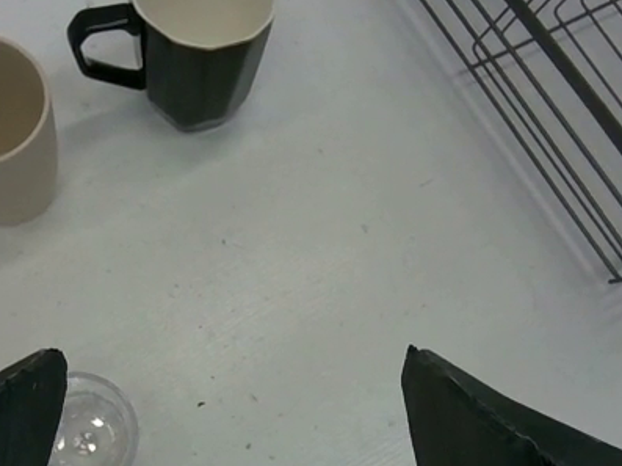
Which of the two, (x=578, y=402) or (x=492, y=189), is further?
(x=492, y=189)

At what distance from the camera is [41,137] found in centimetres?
30.4

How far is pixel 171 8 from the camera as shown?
34.6cm

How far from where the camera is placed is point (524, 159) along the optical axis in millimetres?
495

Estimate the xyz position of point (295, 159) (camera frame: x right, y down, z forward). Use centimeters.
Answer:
(-1.2, -5.2, 44.6)

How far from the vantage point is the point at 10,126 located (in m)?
0.360

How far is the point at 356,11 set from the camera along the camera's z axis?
506 millimetres

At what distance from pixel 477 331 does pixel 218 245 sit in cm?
19.0

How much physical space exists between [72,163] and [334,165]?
183 mm

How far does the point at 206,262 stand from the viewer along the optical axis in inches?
15.84

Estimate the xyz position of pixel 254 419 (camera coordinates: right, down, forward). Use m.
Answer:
(-0.035, 0.117, 0.374)

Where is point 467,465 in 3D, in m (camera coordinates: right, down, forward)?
(0.028, 0.041, 0.107)

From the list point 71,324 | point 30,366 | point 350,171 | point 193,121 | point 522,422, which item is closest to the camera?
point 522,422

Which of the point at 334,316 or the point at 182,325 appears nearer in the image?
the point at 182,325

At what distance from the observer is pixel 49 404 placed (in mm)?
131

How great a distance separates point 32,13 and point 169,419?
0.304 meters

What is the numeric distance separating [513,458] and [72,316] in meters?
0.331

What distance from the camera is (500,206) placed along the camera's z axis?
47.4 centimetres

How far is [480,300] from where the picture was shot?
1.449 ft

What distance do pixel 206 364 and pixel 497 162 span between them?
27.2 centimetres

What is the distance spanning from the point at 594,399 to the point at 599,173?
7.04 inches

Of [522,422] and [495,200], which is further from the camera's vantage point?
[495,200]

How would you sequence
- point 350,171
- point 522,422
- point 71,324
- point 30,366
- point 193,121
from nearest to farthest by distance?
point 522,422, point 30,366, point 71,324, point 193,121, point 350,171
